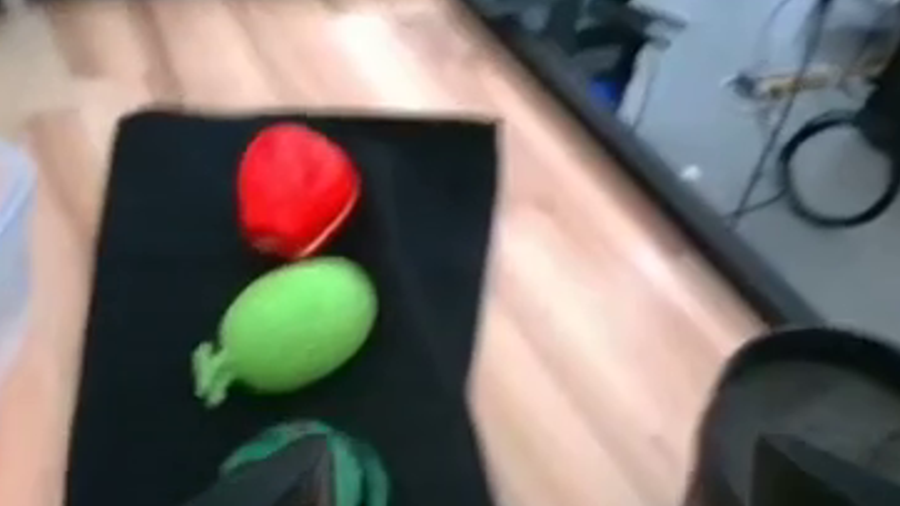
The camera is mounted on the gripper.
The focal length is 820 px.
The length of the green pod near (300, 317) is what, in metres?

Probably 0.08 metres.

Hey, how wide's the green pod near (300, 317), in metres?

Looks like 0.05 metres.

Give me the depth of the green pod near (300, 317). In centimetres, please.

It's roughly 33 centimetres from the lens.

